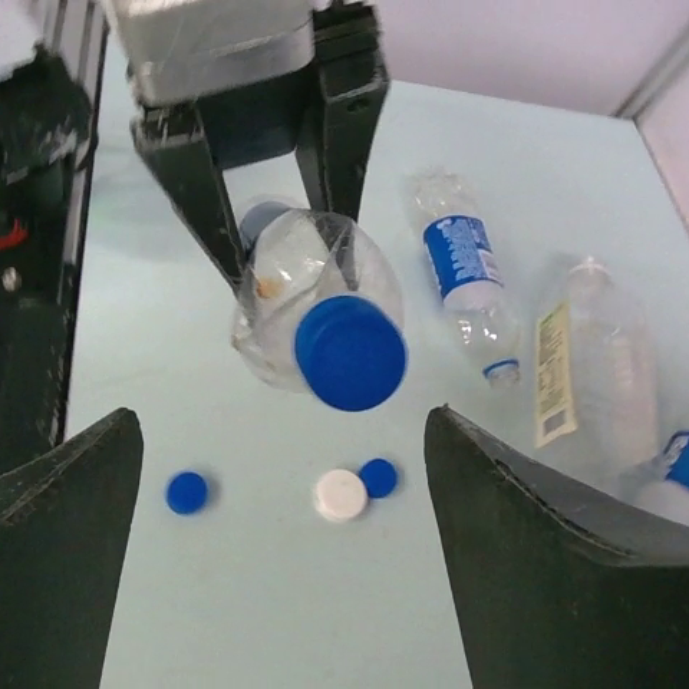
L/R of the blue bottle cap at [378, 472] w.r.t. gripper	right
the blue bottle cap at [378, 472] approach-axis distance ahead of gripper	6in
